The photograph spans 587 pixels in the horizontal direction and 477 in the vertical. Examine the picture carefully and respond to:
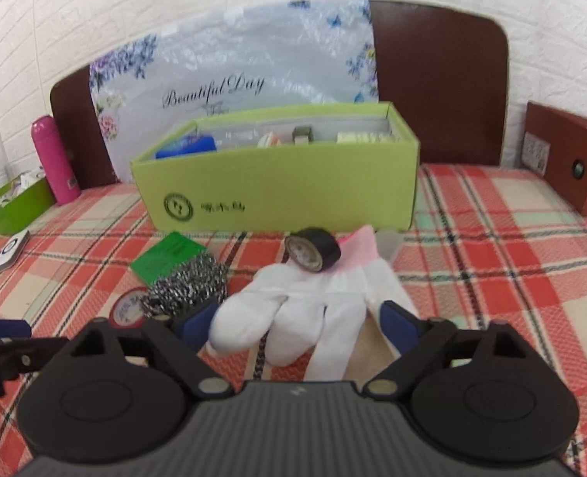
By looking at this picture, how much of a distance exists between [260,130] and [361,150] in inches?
7.90

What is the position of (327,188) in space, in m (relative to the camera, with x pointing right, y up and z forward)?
(0.029, 0.043, 0.242)

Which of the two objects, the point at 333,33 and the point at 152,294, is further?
the point at 333,33

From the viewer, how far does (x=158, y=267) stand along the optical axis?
231mm

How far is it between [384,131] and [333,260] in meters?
0.220

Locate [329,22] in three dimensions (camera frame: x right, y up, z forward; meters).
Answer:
(0.047, 0.285, 0.300)

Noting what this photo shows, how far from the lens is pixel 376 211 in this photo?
25.0 centimetres

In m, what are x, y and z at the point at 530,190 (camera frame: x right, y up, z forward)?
(0.318, 0.064, 0.286)

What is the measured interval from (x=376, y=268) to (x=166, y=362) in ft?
0.556

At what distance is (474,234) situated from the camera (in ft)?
0.797

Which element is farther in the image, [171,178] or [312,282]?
[171,178]

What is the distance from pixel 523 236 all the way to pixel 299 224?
0.772 ft

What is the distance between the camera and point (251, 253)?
261mm

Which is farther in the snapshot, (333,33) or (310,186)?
(333,33)

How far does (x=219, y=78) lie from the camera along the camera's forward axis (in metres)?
0.362

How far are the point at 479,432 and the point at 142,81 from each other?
1.725ft

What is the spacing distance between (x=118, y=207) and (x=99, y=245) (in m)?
0.099

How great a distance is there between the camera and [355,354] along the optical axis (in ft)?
0.554

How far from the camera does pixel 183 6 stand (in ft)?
1.031

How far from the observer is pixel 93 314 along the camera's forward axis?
21.5 cm

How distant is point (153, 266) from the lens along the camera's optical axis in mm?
233

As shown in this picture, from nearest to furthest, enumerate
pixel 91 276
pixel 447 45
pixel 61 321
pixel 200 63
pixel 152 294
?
1. pixel 152 294
2. pixel 61 321
3. pixel 91 276
4. pixel 447 45
5. pixel 200 63

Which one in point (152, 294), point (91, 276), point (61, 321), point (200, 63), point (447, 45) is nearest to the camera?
point (152, 294)
